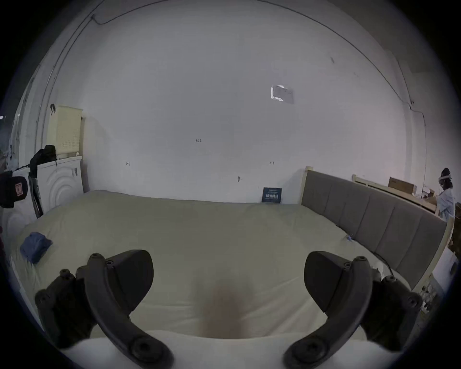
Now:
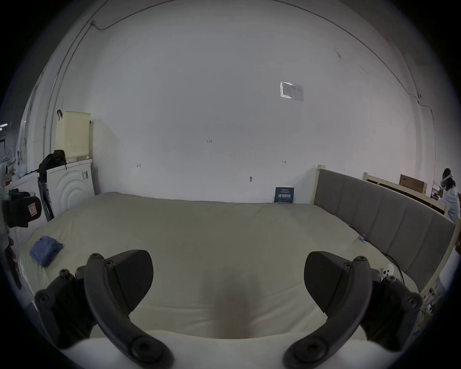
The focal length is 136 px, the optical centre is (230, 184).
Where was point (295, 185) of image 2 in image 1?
[283, 186]
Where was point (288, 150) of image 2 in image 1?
[277, 152]
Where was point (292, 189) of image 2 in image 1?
[280, 189]
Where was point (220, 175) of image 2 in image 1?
[209, 174]
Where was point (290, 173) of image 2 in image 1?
[278, 174]
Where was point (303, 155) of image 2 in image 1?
[292, 157]
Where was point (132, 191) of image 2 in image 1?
[121, 189]
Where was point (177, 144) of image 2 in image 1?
[167, 143]
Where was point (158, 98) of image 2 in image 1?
[150, 96]
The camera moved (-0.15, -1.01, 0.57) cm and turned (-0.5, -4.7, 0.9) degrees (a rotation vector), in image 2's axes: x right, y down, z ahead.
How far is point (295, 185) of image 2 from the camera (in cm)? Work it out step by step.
Match in image 1: (283, 186)
Lens distortion: too large to triangulate
Depth by eye ~ 110.8 cm
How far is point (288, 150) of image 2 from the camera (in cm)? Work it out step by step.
Match in image 1: (277, 152)
Lens distortion: small
With the camera's turn undone = (277, 152) rotated by (0.5, 4.7, -0.9) degrees = (289, 149)
Disparity in x = 289 - 288 = 1 px, too small to triangulate
Depth by eye ~ 103.6 cm
